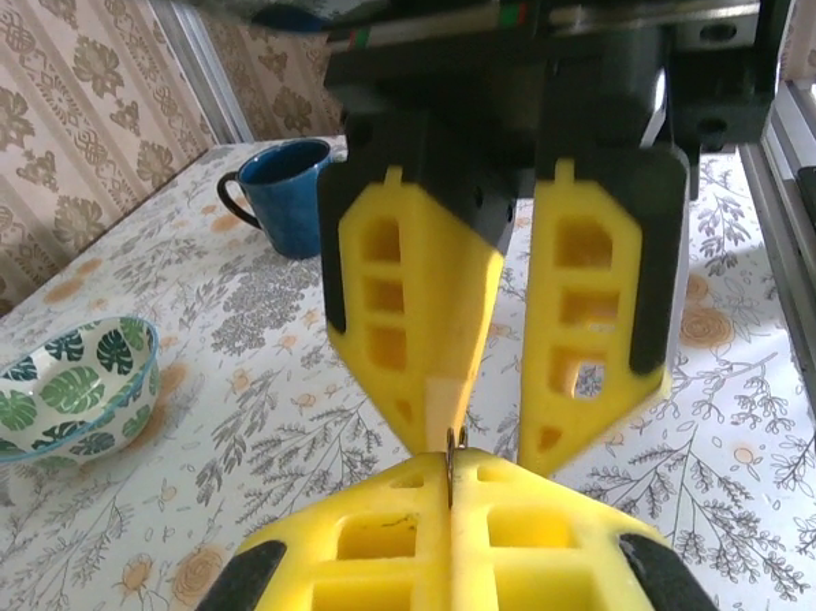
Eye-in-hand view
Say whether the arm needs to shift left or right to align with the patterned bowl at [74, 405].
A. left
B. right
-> A
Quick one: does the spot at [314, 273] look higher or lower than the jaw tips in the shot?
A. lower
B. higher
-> B
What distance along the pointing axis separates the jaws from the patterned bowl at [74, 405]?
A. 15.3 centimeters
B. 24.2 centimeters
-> B
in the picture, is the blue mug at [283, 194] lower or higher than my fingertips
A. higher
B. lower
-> A
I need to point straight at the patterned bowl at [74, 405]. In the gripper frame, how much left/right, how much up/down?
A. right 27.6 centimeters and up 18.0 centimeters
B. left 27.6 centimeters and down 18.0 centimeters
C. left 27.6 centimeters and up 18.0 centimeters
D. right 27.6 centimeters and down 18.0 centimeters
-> B
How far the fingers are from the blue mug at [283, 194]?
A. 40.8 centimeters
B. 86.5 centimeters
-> A
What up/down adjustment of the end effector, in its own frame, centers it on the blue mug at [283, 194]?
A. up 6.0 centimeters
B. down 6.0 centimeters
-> B
